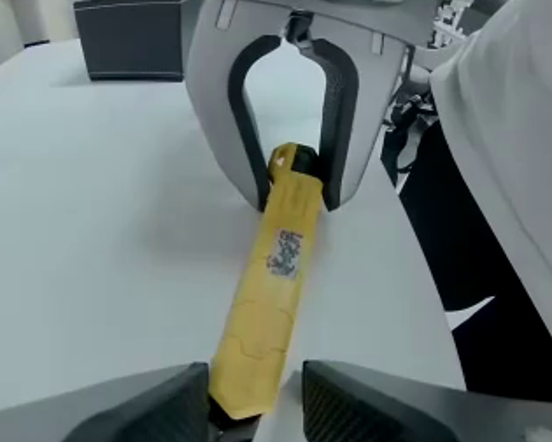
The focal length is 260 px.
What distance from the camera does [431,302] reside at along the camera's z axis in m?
0.145

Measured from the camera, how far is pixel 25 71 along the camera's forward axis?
283 millimetres

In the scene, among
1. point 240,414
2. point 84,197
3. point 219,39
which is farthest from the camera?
point 84,197

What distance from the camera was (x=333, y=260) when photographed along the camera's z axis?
0.504ft

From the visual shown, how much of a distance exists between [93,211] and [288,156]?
0.416ft

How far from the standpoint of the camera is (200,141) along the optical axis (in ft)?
0.679

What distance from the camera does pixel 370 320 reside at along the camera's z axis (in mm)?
132

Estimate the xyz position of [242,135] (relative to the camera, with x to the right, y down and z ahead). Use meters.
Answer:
(-0.017, -0.045, 0.135)

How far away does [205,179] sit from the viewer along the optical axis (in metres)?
0.179

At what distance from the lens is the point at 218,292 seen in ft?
0.423

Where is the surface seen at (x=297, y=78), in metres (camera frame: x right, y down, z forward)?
(0.029, -0.185, 0.321)

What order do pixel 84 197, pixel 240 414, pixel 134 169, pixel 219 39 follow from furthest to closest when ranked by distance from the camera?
pixel 134 169 → pixel 84 197 → pixel 219 39 → pixel 240 414

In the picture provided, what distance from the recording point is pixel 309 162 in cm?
15.6

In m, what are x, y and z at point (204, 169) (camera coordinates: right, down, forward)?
(-0.052, -0.038, 0.186)

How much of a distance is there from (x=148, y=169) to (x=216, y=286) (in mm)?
105

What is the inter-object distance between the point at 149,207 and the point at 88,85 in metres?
0.234

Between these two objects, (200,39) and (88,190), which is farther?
(88,190)

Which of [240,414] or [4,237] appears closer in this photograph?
[240,414]

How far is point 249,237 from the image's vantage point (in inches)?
6.10

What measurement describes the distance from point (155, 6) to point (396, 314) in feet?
1.094

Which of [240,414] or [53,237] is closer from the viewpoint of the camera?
[240,414]

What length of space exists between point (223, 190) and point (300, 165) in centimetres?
5.6

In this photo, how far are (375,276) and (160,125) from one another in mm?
208
